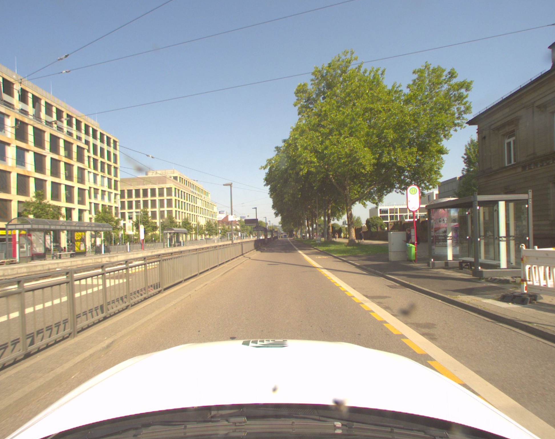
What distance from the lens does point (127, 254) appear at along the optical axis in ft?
88.0

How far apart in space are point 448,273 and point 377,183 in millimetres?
19319

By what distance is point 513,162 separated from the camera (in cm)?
1983

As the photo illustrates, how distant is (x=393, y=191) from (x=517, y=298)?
93.9 ft

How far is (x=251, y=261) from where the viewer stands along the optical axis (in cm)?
1762

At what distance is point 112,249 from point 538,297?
3163 cm

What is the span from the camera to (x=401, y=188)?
33357 mm

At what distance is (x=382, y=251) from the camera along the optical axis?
66.6 feet

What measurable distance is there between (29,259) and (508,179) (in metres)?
33.1

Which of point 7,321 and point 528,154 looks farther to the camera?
point 528,154

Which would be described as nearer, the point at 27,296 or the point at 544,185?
the point at 27,296

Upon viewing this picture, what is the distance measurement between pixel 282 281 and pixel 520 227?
18.0 metres

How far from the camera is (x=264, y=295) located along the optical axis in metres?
7.32

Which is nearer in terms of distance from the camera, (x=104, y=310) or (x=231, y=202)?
(x=104, y=310)

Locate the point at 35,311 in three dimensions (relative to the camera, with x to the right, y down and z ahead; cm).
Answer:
(-481, 179, 512)

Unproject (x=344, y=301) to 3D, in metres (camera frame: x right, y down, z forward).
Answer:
(1.57, 1.93, 6.62)

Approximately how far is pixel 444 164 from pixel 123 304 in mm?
32129

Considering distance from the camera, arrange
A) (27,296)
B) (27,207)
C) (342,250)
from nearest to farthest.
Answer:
(27,296) < (342,250) < (27,207)

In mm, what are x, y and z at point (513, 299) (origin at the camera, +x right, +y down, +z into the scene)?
(4953, 1664, 6071)

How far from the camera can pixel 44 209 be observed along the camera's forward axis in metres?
31.7

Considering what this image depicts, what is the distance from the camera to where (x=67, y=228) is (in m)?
19.9

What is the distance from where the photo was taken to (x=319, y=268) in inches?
524

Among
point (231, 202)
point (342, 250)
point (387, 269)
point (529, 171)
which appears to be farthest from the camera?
point (342, 250)
